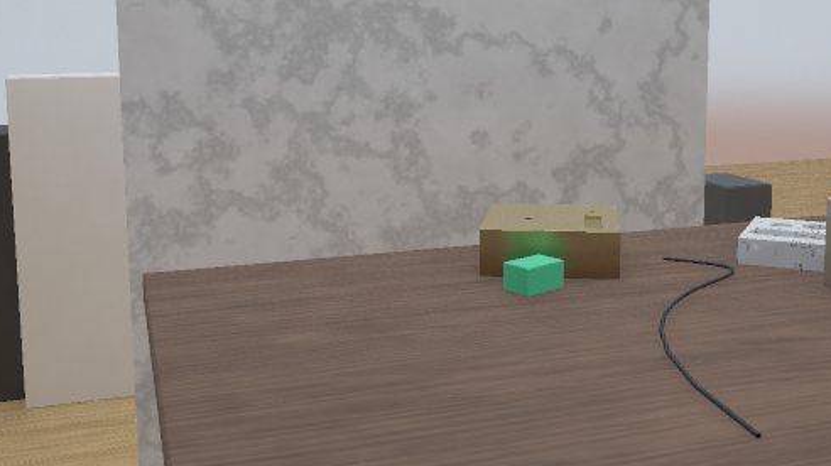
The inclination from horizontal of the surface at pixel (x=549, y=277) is 90°.
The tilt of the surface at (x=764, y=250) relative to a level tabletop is 90°.
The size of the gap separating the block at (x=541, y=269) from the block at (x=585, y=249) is 0.014m.
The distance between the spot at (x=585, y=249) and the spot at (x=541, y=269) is 0.070m.
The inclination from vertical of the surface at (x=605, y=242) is 0°.
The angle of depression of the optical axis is 12°.
